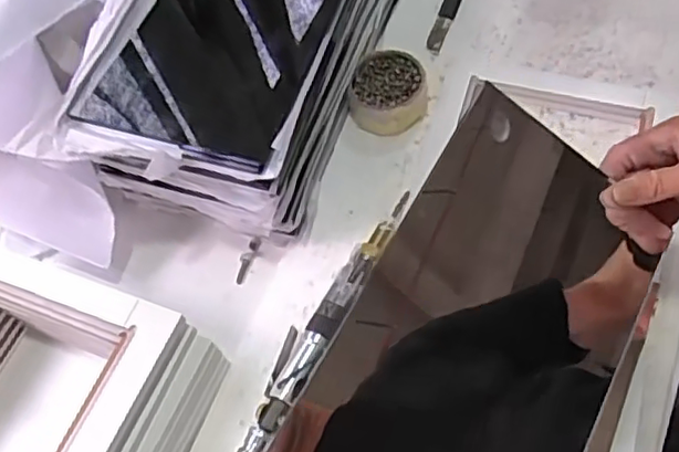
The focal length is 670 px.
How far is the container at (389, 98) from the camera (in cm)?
73.2
